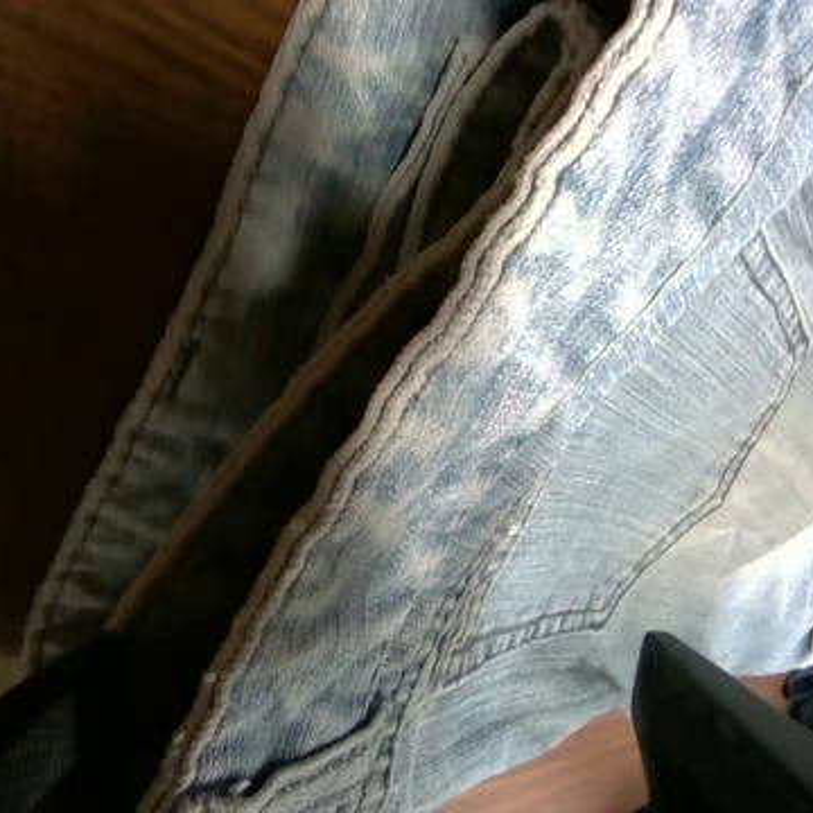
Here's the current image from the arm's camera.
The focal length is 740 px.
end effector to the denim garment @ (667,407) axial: 11.1 cm
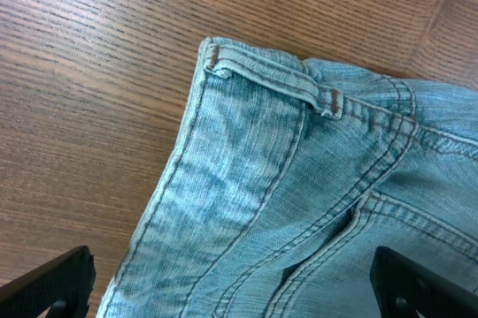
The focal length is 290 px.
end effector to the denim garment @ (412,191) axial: 5.8 cm
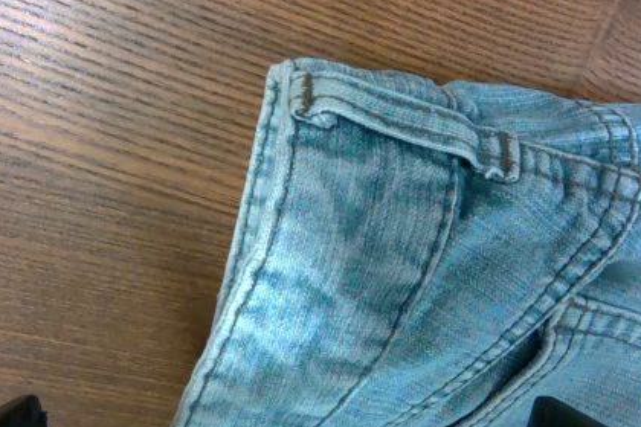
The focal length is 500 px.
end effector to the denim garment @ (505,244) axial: 5.1 cm
